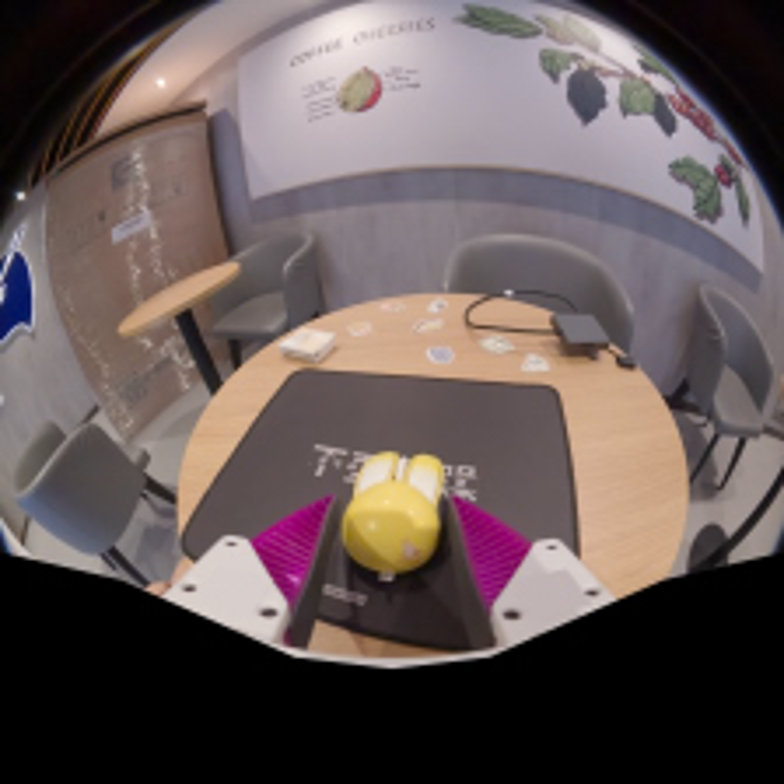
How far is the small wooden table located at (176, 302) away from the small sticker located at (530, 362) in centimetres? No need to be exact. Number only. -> 98
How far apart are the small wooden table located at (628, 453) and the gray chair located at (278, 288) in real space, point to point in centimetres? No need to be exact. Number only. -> 193
